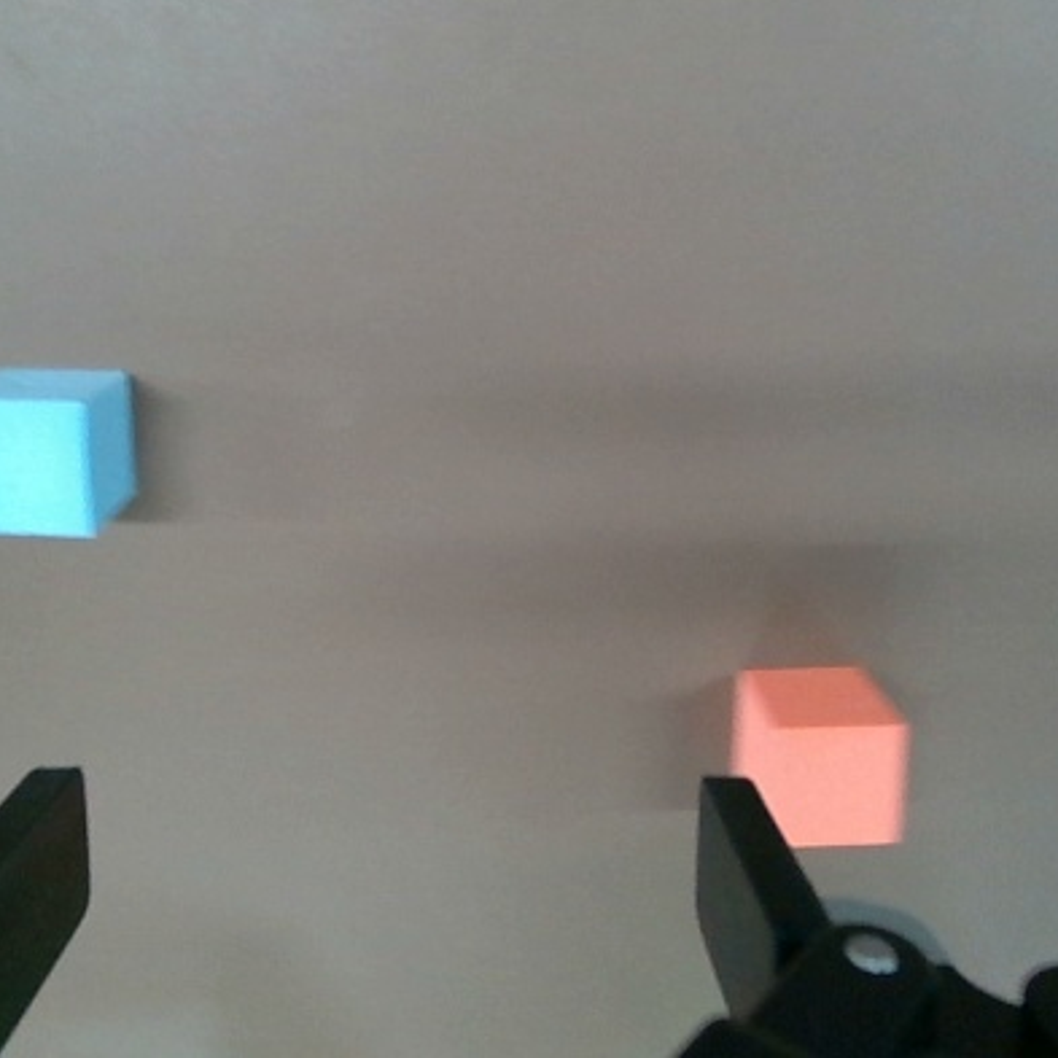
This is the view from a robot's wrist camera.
the orange block located at <819, 755> grasp width ... 8.8 cm
distance from camera to the blue block located at <33, 453> ... 43.2 cm
measured distance the blue block located at <33, 453> to the orange block located at <819, 755> ... 37.3 cm
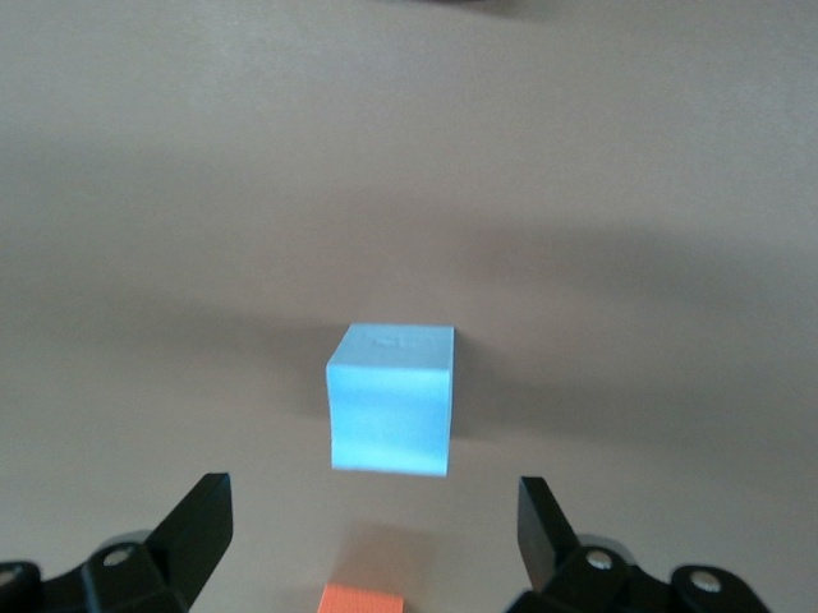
the blue block grasp width ... 6.2 cm
distance from camera to the blue block ... 24.5 cm
